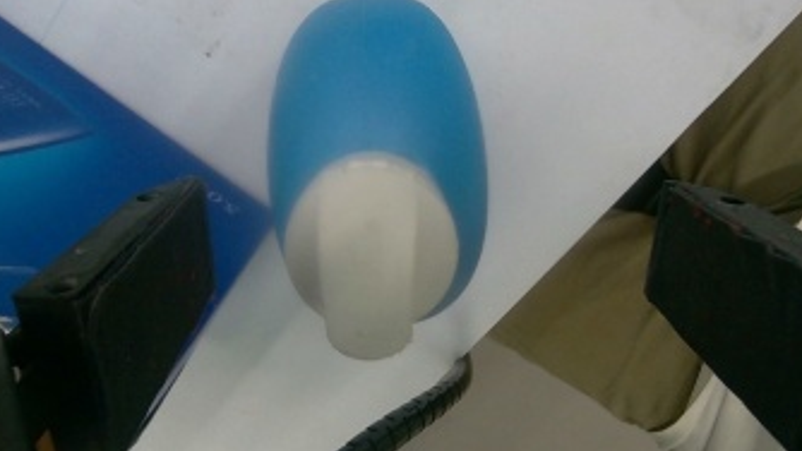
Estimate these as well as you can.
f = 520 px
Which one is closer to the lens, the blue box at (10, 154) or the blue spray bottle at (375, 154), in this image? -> blue spray bottle
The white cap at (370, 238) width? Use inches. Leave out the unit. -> 1.2
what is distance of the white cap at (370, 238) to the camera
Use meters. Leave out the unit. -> 0.085
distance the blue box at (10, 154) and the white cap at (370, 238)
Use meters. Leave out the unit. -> 0.167
